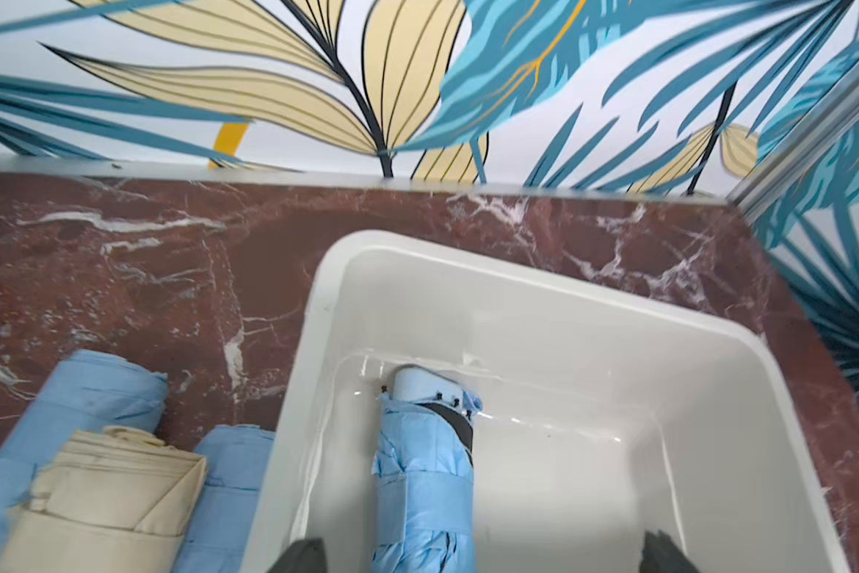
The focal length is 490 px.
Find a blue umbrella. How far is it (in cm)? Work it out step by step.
Pixel: (423, 468)
Edges: (376, 534), (472, 537)
Apparent span = √((472 − 376)² + (537 − 534)²) = 96 px
Physical span ≈ 5.6 cm
Depth = focal length × physical span / apparent span = 490 × 5.6 / 96 = 28.6 cm
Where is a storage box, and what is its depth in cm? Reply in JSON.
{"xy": [638, 431], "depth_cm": 40.8}
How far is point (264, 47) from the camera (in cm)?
38.8
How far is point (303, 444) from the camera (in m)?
0.204
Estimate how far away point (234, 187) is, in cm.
43.2
